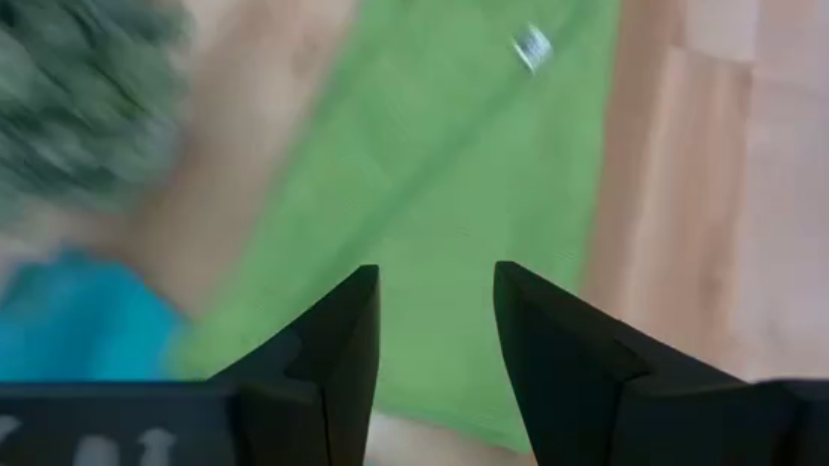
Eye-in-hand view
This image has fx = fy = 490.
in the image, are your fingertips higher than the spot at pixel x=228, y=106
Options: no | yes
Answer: no
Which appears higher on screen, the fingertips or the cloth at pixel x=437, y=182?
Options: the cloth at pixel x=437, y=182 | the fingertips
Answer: the cloth at pixel x=437, y=182
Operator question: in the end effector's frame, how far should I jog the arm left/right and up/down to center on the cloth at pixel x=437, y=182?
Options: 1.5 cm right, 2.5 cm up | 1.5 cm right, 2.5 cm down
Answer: 1.5 cm right, 2.5 cm down
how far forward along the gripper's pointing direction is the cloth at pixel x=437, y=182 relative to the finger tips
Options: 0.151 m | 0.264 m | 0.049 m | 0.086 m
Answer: 0.151 m
